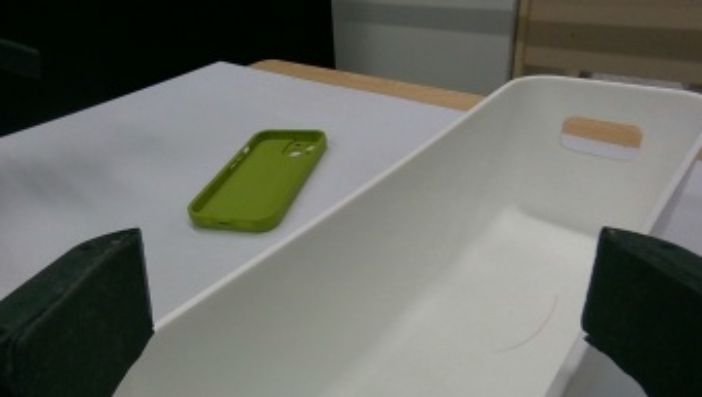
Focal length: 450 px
> Is the surface at [519, 358] in front of the surface at [110, 33], as seen from the camera?
Yes.
> Along the optical axis, what's the offset from the surface at [396, 284] to the surface at [260, 227]?
Around 9.7 cm.
> Quick one: depth of the surface at [674, 155]?
Around 24.3 cm.
> How far away does the surface at [309, 383] sit from the point where this was shot?
Around 19.4 cm.
> Please report the distance between the lens and the surface at [381, 132].
Around 45.2 cm.
> Estimate, in the real 3D scene, the distance from the surface at [396, 284] to the surface at [519, 358].
Around 6.8 cm.
> Not the pixel distance, the real one: how far is the surface at [674, 155] from the surface at [110, 33]?
Around 108.7 cm.
